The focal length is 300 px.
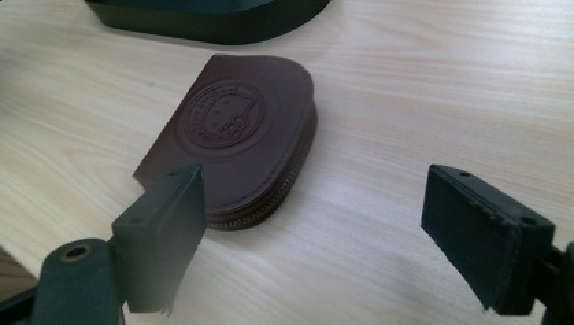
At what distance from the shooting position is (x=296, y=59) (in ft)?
0.728

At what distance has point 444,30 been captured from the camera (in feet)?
0.665

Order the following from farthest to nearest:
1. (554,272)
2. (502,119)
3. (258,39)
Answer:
(258,39) → (502,119) → (554,272)

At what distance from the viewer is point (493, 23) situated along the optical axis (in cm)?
19.6

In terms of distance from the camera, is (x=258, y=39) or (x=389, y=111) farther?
(x=258, y=39)

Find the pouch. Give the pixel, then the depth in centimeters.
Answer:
(237,137), 16.0 centimeters

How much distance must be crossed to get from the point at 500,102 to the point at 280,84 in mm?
125

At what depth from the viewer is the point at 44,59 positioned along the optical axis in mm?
315

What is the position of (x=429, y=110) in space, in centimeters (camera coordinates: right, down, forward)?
(8.3, -3.0, 17.3)

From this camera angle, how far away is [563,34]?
0.179 meters

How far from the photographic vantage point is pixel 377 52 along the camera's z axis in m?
0.207

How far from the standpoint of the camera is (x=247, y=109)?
169 mm

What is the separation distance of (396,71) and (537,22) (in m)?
0.093

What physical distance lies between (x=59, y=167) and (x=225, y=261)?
0.160 metres

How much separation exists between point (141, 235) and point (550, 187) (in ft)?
0.558

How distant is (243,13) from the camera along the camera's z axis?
0.223 metres

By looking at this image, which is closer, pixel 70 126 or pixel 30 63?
pixel 70 126

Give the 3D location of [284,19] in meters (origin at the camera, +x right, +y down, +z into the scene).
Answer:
(-0.002, -0.112, 0.232)
